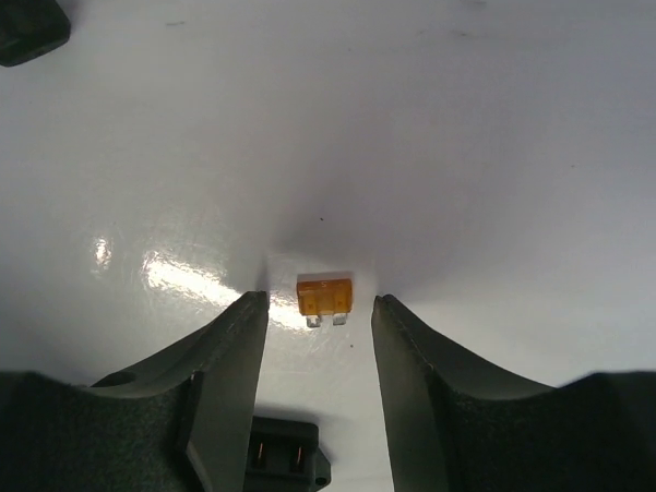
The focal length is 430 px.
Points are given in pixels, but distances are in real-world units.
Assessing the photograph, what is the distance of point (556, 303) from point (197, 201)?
132 mm

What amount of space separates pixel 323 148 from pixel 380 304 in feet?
0.168

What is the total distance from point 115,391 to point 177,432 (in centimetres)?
1.1

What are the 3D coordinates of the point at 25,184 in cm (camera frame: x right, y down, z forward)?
(-9.2, -1.9, 13.0)

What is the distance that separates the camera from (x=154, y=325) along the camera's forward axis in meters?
0.154

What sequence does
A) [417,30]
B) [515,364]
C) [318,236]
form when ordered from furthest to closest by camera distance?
[515,364] → [318,236] → [417,30]

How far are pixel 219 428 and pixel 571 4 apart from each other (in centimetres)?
13.6

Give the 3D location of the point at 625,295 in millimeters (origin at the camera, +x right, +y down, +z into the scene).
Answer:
(110, 18, 157)

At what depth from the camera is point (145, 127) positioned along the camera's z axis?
0.124m

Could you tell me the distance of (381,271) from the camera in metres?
0.148

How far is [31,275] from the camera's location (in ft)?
0.470

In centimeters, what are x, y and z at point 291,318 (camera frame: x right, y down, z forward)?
(-1.3, 2.6, 15.5)

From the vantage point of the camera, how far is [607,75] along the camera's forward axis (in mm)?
122

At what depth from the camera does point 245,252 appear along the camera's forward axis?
0.143 metres

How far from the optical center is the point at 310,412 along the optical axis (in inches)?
6.95

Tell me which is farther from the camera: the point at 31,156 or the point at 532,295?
the point at 532,295

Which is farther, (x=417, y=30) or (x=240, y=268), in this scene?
(x=240, y=268)

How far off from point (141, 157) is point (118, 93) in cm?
1.9

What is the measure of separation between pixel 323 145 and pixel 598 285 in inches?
4.41

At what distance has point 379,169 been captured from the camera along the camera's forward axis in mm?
132

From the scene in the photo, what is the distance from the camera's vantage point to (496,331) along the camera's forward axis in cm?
16.2

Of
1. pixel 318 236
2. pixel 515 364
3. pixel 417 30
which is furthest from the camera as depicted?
pixel 515 364

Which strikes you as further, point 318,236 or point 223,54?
point 318,236
